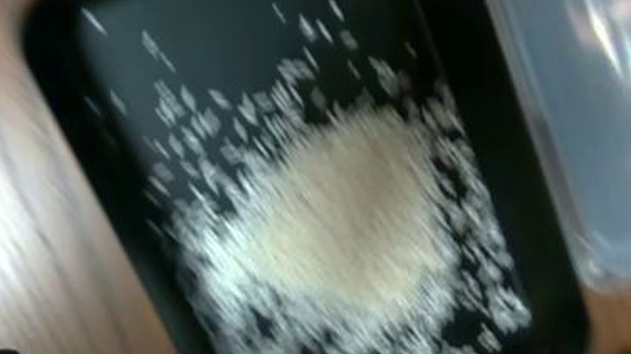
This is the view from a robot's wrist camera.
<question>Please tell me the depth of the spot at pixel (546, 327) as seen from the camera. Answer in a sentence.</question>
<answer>The estimated depth of the spot at pixel (546, 327) from the camera is 0.316 metres.</answer>
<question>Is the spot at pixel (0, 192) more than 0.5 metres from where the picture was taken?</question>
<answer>no</answer>
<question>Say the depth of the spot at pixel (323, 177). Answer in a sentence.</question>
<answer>From where the picture was taken, the spot at pixel (323, 177) is about 0.270 metres away.</answer>
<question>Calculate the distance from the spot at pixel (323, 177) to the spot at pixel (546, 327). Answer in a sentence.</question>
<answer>The vector from the spot at pixel (323, 177) to the spot at pixel (546, 327) has a length of 0.159 metres.</answer>
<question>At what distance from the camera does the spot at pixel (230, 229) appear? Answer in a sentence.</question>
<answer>The camera sees the spot at pixel (230, 229) at a depth of 0.262 metres.</answer>
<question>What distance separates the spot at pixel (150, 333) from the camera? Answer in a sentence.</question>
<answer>Along the camera's viewing axis, the spot at pixel (150, 333) is 0.262 metres out.</answer>
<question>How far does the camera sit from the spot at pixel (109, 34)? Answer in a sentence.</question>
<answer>The scene depth at the spot at pixel (109, 34) is 0.237 metres.</answer>
